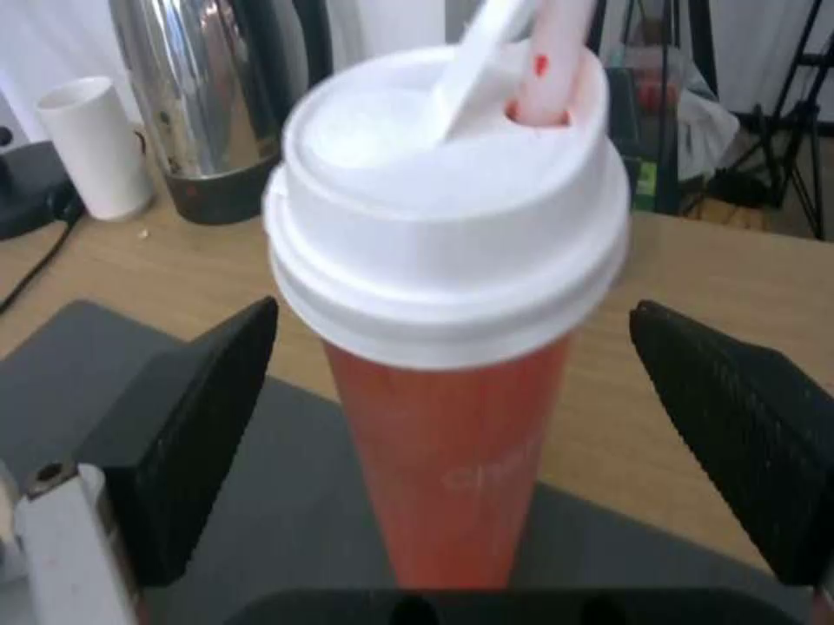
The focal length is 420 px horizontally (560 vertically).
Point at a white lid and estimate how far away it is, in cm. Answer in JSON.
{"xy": [461, 254], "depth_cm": 7.8}
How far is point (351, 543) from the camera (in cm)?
23.9
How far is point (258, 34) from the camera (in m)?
0.40
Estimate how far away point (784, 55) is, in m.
2.00
